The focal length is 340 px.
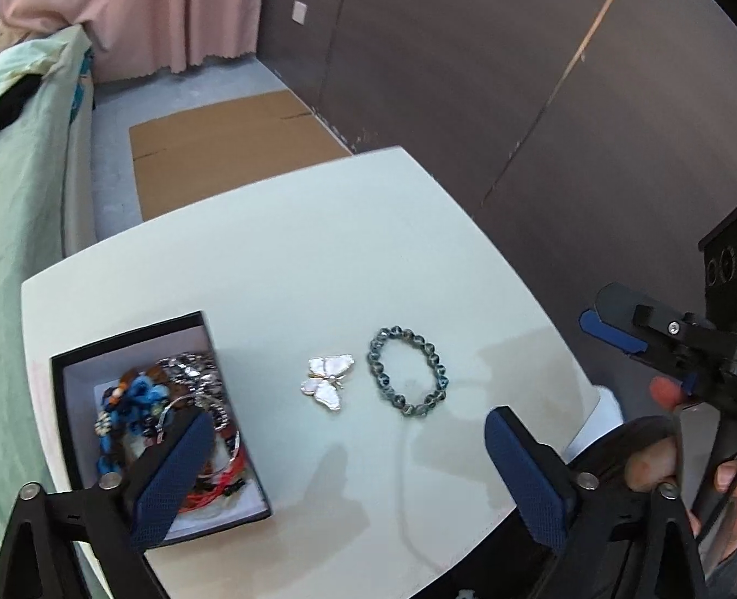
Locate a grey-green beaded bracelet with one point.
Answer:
[408, 378]

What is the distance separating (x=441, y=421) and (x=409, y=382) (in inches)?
1.51

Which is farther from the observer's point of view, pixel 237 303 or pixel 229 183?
pixel 229 183

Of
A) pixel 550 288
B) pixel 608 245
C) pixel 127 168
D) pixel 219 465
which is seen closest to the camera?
pixel 219 465

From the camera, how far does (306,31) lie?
3.134ft

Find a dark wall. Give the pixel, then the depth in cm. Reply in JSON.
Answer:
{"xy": [508, 54], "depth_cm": 49.6}

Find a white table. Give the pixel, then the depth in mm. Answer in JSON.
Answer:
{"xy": [290, 272], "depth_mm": 264}

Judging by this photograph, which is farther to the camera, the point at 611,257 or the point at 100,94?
the point at 100,94

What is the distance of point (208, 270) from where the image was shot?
246 mm

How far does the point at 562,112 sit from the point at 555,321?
0.444 metres

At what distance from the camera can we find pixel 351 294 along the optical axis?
0.268 metres

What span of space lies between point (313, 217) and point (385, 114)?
736mm

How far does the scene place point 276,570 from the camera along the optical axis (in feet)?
0.505

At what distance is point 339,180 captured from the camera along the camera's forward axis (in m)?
0.329

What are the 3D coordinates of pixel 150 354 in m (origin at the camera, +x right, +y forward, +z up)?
(-0.135, 0.175, -0.033)

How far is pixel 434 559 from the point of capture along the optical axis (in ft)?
0.584

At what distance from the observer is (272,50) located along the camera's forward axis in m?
1.187

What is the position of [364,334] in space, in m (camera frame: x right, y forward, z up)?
(-0.003, 0.255, -0.027)

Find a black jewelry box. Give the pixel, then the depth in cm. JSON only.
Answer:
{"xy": [127, 340], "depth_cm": 15.3}

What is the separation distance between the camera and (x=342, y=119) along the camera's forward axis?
1.038 meters

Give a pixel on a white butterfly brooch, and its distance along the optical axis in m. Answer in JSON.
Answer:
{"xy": [327, 382], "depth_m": 0.226}

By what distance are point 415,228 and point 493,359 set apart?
14.3 cm
